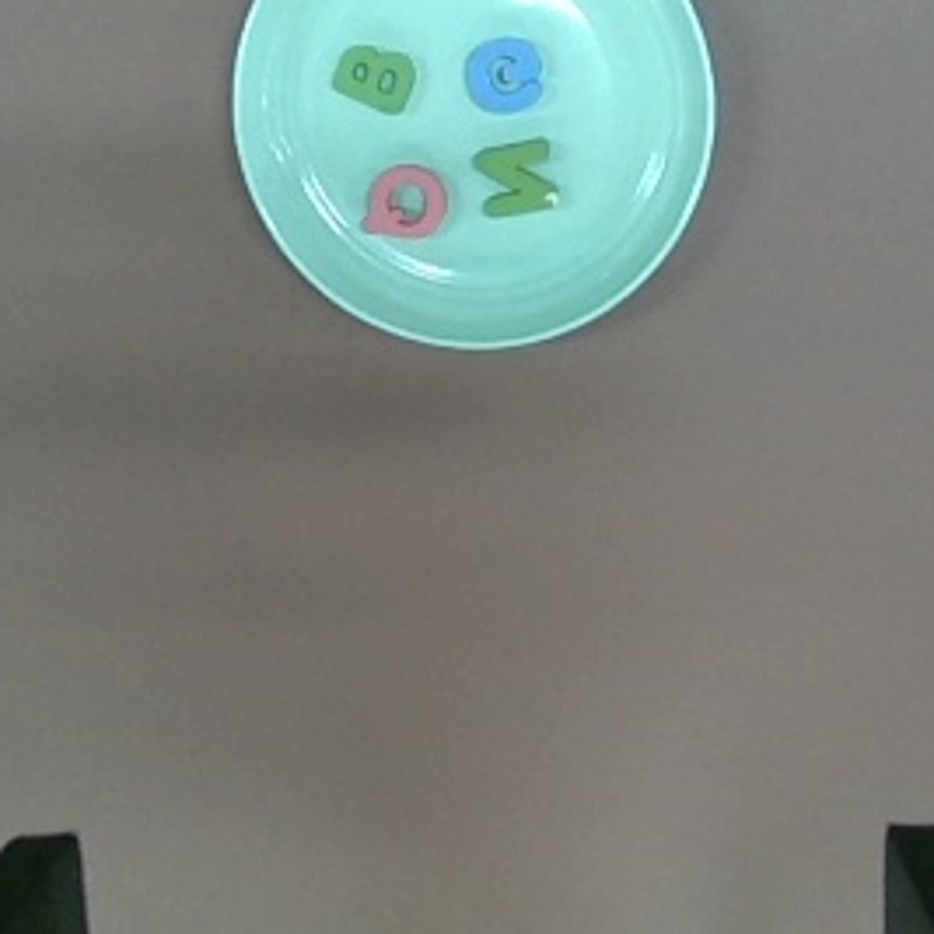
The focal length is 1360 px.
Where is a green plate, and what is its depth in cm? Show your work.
Pixel: (477, 75)
Opposite edges: (236, 106), (711, 106)
Size in pixels = 711 − 236 = 475 px
Actual size ≈ 19.6 cm
Distance from the camera = focal length × actual size / size in pixels = 1360 × 19.6 / 475 = 56.1 cm
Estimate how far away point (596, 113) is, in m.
0.576
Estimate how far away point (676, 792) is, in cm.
66.6
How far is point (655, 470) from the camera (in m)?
0.622
